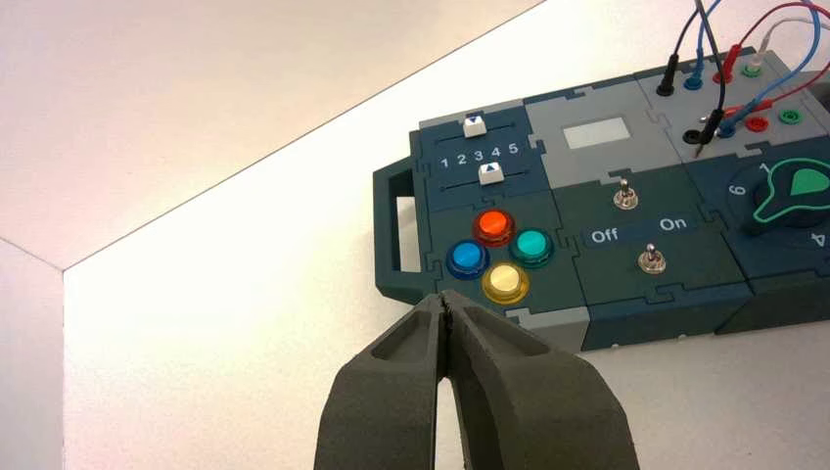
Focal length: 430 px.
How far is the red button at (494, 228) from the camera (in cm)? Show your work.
True size ≈ 3.0 cm
Edges: (473, 228), (513, 228)
Size in the image = 513 − 473 = 40 px
Distance = focal length × true size ÷ size in the image = 430 × 3.0 ÷ 40 = 32.2 cm
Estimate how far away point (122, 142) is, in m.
0.491
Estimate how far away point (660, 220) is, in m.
0.303
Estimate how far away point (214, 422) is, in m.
0.398
